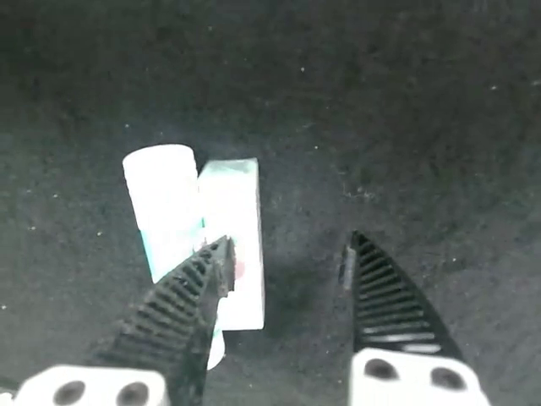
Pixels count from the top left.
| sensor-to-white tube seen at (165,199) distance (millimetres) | 110 |
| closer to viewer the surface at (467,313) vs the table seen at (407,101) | table seen at (407,101) |
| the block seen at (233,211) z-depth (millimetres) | 118 |
